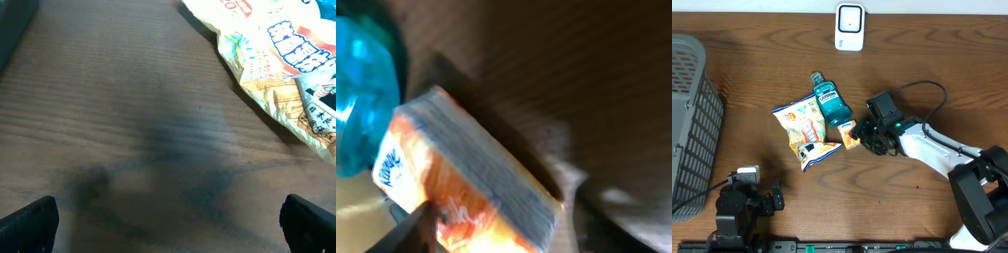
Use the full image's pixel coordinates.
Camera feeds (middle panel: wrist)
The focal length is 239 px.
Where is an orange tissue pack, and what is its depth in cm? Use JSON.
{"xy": [464, 199], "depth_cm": 8.2}
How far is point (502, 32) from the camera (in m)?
0.079
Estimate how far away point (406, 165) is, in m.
0.088
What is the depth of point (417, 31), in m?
0.095
